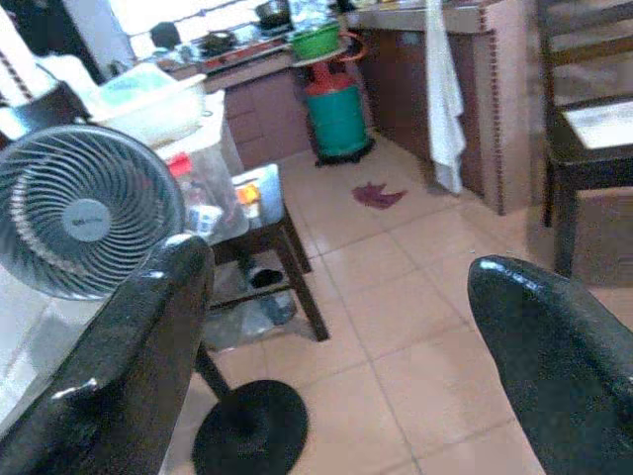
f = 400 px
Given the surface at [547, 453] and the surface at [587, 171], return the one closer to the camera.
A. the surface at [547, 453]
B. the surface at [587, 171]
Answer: A
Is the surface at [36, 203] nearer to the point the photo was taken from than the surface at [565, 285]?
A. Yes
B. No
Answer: B
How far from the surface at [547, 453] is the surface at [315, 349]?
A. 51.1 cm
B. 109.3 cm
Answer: B
